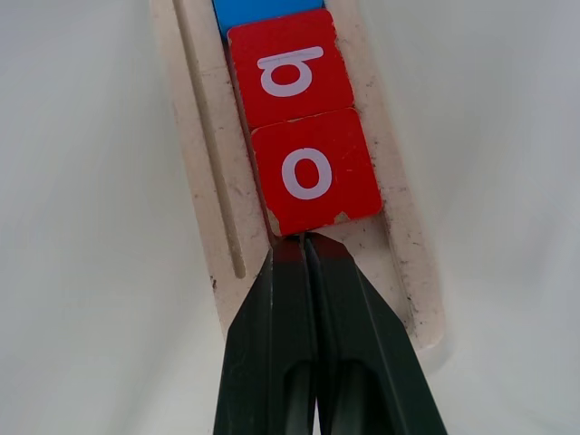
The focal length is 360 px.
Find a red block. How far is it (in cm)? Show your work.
Pixel: (288, 63)
Edge pixels: (236, 79), (340, 55)
Size in the image = √((340 − 236)² + (79 − 55)²) = 107 px
True size ≈ 2.9 cm
Depth = focal length × true size / size in the image = 360 × 2.9 / 107 = 9.8 cm
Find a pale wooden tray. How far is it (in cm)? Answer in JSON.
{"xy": [387, 246], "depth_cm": 10.4}
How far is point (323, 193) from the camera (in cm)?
9.7
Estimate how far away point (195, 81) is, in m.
0.102
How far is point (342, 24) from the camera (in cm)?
10.4
